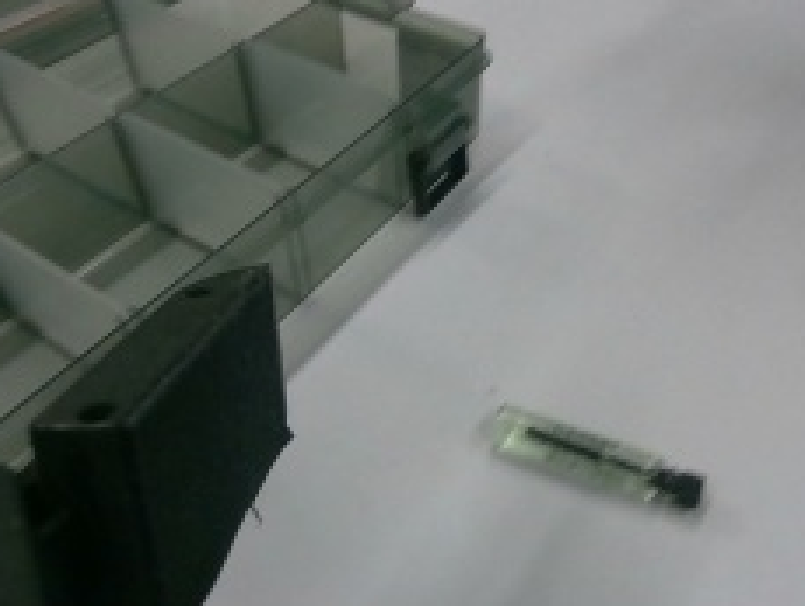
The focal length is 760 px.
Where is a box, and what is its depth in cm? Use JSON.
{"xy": [29, 183], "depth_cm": 19.6}
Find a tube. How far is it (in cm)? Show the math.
Pixel: (596, 453)
Edge pixels: (489, 426), (701, 497)
Apparent span = √((701 − 489)² + (497 − 426)²) = 224 px
Actual span ≈ 5.3 cm
Distance from the camera = focal length × actual span ÷ apparent span = 760 × 5.3 ÷ 224 = 18.0 cm
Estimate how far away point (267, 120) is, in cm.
25.6
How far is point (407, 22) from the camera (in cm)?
26.2
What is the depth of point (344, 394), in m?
0.196
